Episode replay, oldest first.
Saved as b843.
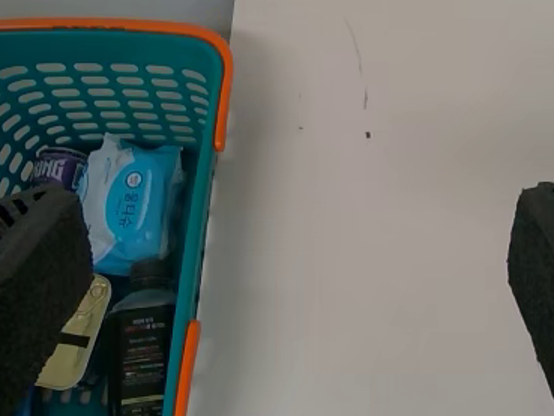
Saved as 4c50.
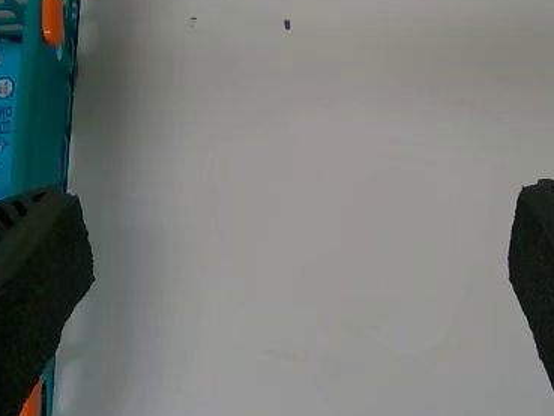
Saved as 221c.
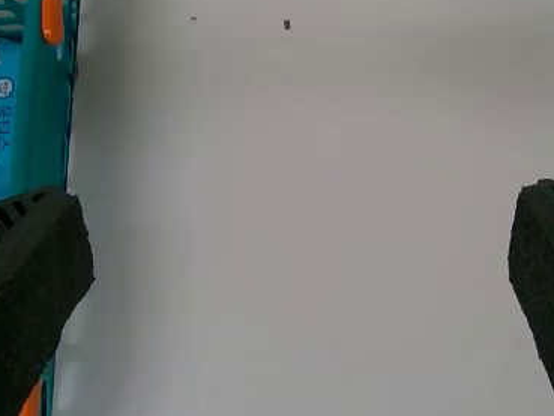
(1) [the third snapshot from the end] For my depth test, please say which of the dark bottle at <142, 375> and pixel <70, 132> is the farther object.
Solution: pixel <70, 132>
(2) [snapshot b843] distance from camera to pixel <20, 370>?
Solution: 0.099 metres
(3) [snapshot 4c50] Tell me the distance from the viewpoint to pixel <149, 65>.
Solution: 0.353 metres
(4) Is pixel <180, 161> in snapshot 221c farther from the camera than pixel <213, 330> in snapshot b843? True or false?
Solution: false
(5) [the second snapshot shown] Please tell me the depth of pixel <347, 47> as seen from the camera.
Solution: 0.348 metres
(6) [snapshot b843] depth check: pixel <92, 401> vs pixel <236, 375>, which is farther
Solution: pixel <92, 401>
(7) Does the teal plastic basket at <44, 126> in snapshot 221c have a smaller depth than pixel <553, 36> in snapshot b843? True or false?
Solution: true
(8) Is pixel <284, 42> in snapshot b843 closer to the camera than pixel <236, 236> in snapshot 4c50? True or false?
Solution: false
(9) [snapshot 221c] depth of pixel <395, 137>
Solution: 0.338 metres
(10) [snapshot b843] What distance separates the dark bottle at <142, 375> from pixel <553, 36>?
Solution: 0.471 metres
